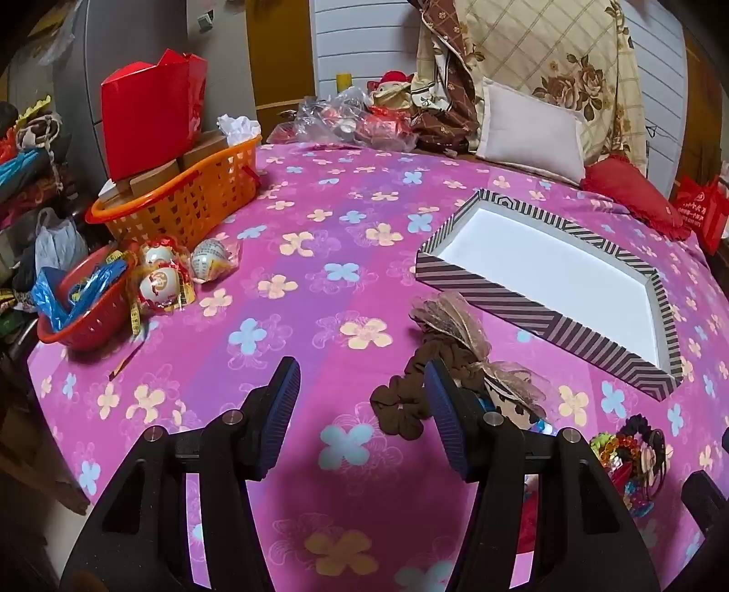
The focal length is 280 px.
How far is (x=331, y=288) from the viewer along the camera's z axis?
0.948 ft

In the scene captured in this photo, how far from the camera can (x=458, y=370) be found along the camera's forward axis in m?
0.179

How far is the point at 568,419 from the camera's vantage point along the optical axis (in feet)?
0.542

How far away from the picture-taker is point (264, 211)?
0.438 metres

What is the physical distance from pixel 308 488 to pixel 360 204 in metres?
0.395

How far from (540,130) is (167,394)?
1.127m

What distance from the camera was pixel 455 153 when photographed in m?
0.778

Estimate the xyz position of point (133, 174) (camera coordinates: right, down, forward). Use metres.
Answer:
(-0.323, -0.176, 0.271)

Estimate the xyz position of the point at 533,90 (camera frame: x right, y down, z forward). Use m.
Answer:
(0.652, -0.782, 0.684)

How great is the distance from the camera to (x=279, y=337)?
0.245 meters

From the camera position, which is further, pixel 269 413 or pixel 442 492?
pixel 442 492

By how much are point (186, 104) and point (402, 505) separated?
531 millimetres

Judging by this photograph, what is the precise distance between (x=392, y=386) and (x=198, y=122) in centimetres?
51.4

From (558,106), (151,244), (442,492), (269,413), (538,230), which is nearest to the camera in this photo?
(269,413)

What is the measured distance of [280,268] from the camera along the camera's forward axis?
1.039ft

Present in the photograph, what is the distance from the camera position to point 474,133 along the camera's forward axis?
758 mm

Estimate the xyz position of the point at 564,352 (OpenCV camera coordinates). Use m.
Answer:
(0.193, 0.051, 0.212)

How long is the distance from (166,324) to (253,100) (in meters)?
1.332

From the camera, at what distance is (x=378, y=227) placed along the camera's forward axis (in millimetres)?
365

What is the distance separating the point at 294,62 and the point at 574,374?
140.8 centimetres

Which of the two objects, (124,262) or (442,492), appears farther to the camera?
(124,262)

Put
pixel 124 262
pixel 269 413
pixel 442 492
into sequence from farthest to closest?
pixel 124 262 > pixel 442 492 > pixel 269 413

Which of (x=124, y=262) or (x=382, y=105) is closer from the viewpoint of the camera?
(x=124, y=262)
